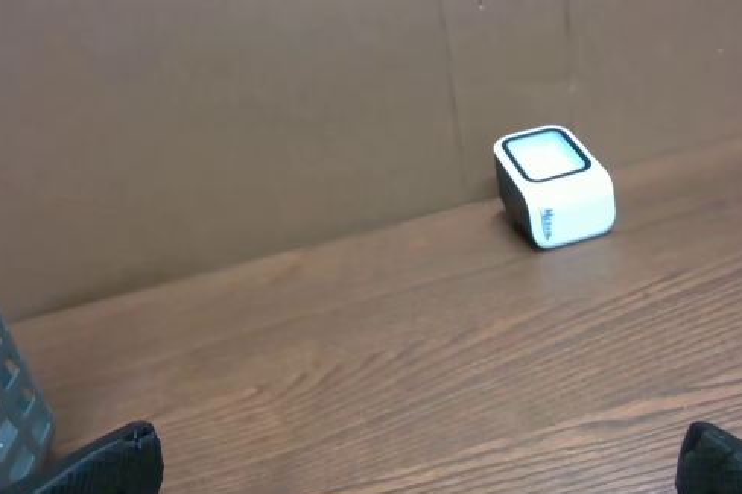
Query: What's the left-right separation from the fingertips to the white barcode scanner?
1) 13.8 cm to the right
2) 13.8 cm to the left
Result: 1) 13.8 cm to the right
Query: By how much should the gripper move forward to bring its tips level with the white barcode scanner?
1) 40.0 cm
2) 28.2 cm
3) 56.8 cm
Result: 1) 40.0 cm
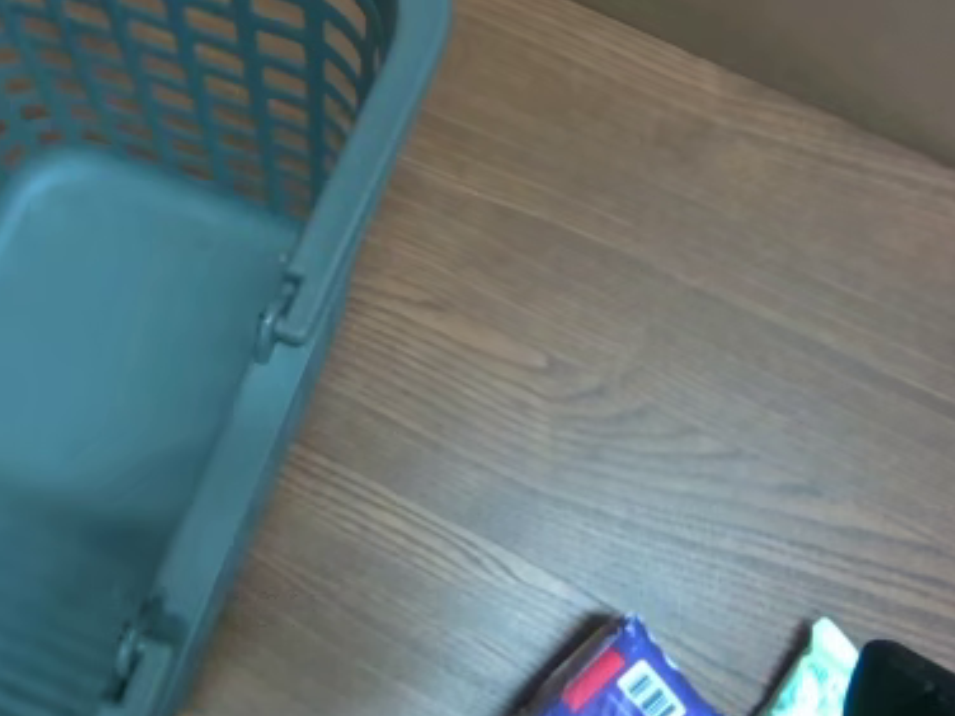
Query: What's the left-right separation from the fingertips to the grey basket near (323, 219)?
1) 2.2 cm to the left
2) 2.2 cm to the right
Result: 1) 2.2 cm to the left
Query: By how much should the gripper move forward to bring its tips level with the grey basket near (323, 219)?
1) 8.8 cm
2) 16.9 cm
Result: 2) 16.9 cm
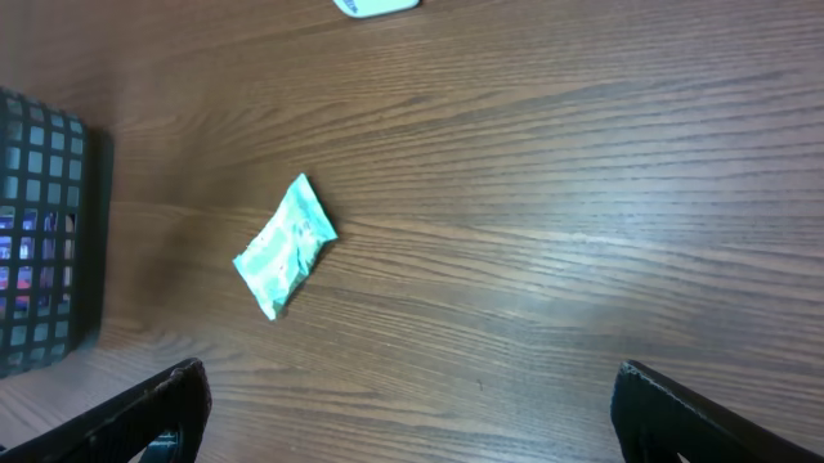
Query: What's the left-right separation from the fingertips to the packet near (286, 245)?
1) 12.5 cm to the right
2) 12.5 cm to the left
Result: 2) 12.5 cm to the left
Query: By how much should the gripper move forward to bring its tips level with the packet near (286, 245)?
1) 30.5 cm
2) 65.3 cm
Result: 1) 30.5 cm
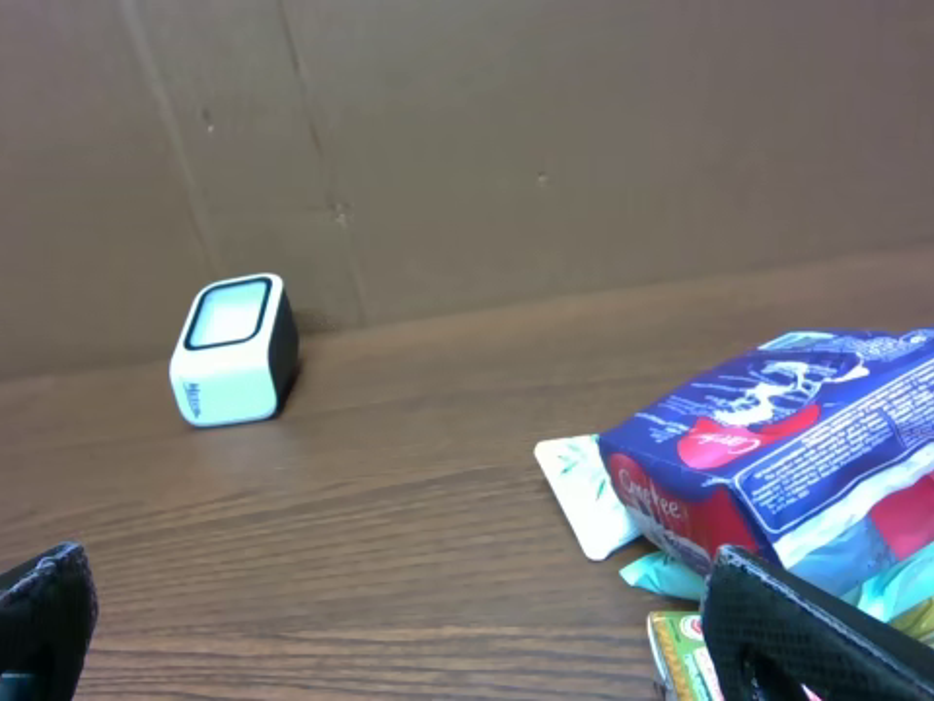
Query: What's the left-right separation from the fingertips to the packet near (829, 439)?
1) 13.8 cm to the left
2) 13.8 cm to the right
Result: 2) 13.8 cm to the right
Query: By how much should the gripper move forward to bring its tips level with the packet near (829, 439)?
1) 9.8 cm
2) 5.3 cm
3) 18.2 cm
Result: 1) 9.8 cm
